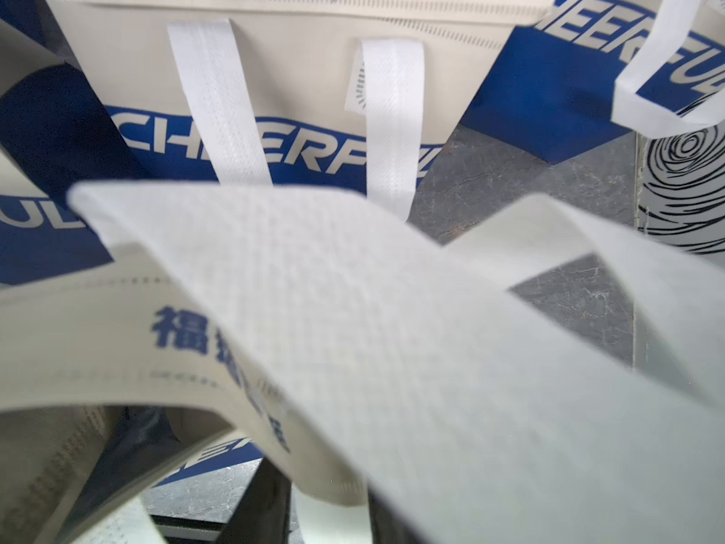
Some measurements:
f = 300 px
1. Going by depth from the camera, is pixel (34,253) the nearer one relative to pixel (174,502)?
yes
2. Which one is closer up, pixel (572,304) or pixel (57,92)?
pixel (57,92)
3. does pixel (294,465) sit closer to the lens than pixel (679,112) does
yes
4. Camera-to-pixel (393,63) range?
I'd estimate 12.6 centimetres.
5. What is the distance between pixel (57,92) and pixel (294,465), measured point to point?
Just about 21.5 centimetres.
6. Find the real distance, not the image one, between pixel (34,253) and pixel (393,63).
Just about 24.1 centimetres.
